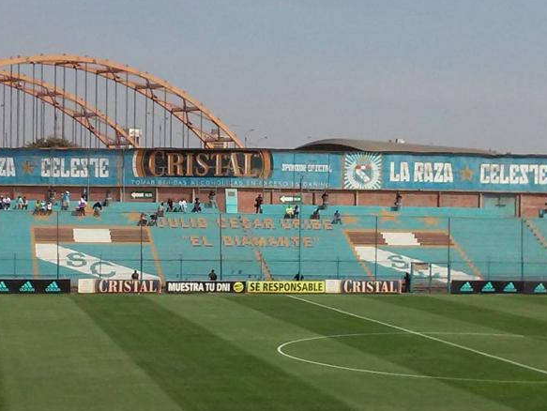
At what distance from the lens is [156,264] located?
72660mm

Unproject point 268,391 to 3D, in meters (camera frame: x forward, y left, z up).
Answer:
(29.99, 0.12, -4.94)

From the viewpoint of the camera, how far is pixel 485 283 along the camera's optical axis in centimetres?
6640

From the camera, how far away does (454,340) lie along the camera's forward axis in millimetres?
42887

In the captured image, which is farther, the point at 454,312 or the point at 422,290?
the point at 422,290

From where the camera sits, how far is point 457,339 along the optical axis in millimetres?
43262

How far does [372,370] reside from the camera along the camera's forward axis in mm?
34469

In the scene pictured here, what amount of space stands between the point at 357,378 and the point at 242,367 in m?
3.82

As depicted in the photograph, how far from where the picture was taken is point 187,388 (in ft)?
98.8

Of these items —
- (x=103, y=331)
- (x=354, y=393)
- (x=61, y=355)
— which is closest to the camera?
(x=354, y=393)

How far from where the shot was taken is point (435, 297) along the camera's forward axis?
63612 millimetres

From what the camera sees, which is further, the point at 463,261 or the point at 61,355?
the point at 463,261

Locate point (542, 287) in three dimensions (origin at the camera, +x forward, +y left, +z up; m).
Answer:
(67.10, -15.96, -4.87)

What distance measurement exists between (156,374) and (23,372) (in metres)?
3.94

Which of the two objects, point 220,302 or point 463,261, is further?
point 463,261

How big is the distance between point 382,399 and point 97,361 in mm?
10195

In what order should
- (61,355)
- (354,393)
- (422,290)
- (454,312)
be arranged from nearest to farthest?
(354,393), (61,355), (454,312), (422,290)

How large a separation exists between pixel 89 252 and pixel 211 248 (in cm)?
833

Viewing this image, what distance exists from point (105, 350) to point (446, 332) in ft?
48.3

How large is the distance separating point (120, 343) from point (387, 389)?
12243 millimetres

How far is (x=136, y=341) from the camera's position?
133 ft

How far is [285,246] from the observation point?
78498 millimetres

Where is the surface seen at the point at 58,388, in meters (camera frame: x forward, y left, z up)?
(30.02, 5.70, -4.87)
